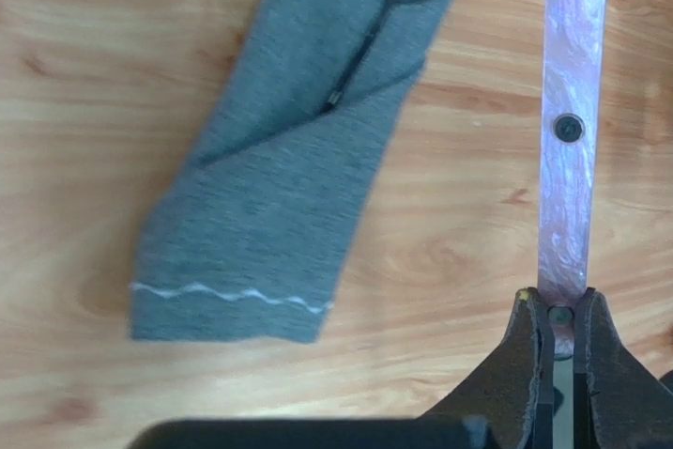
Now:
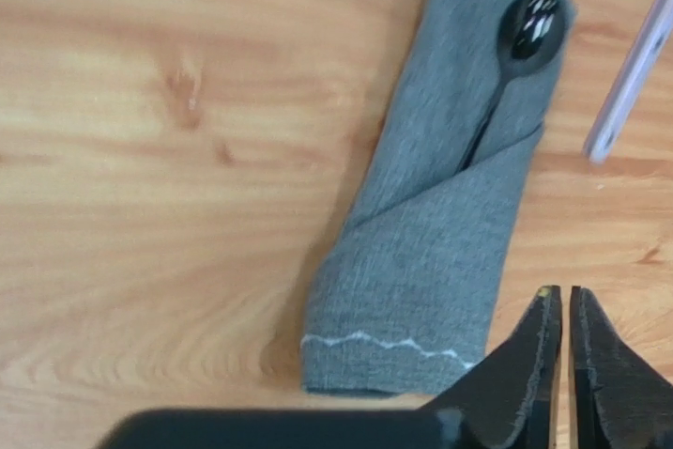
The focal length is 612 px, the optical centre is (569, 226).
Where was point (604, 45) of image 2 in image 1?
out of view
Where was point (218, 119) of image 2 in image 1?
[23, 18]
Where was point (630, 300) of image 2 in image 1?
[490, 238]
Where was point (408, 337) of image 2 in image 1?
[252, 287]
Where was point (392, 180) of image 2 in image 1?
[246, 118]
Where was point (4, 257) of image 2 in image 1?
out of view
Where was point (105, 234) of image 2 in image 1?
out of view
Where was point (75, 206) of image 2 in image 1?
out of view
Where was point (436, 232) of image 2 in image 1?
[292, 178]
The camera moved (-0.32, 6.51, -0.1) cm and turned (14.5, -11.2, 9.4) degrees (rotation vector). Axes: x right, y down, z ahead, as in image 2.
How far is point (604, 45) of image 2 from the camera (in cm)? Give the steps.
Match in image 1: out of view, so can't triangulate
Depth ≈ 43.1 cm
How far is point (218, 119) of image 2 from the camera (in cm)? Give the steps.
Match in image 1: (23, 18)
Lens distortion: too large to triangulate
Depth ≈ 27.7 cm
